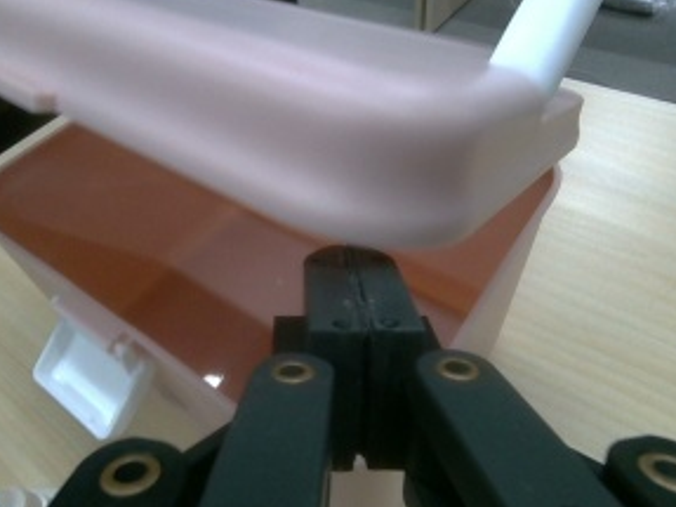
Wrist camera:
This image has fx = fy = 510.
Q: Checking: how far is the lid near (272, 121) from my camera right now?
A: around 8.0cm
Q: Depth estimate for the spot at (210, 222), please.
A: around 36.5cm
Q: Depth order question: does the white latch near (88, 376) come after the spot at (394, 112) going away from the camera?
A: yes
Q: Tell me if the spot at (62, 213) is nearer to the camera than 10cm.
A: no
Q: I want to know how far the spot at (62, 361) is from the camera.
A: around 18.4cm
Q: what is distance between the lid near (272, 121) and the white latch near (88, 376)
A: around 14.4cm
